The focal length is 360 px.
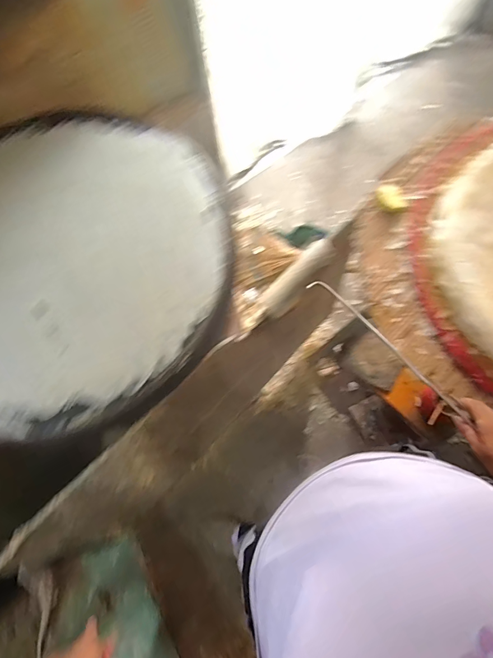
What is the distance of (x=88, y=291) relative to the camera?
0.58 metres

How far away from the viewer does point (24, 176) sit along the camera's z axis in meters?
0.68

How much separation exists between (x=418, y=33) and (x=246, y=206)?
1.03 meters

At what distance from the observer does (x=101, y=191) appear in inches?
26.17

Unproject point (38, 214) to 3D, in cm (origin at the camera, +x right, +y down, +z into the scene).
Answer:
(-37.8, -20.9, 66.2)

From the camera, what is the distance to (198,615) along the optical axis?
106.0cm

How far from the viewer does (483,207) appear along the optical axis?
64.4 cm

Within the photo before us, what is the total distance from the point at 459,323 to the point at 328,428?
679 millimetres

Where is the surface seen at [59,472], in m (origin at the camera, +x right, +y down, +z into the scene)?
(-0.520, 0.397, 1.009)

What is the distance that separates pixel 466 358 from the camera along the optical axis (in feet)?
1.97

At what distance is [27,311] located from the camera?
0.59 m

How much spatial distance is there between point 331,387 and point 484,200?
2.485ft

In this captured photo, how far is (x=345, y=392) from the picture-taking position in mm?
1242

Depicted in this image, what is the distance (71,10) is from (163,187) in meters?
0.41

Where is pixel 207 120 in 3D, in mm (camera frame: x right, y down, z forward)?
(-118, -623, 1086)

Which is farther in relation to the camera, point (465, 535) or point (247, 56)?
point (247, 56)

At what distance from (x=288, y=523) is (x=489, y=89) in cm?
191.3

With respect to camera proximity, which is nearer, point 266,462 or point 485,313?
point 485,313

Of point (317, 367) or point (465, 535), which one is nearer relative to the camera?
point (465, 535)

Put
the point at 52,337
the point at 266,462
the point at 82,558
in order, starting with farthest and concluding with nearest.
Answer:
1. the point at 266,462
2. the point at 82,558
3. the point at 52,337

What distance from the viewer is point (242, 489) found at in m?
1.20

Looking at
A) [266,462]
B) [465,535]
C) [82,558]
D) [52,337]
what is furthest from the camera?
[266,462]

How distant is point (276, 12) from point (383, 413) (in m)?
1.66
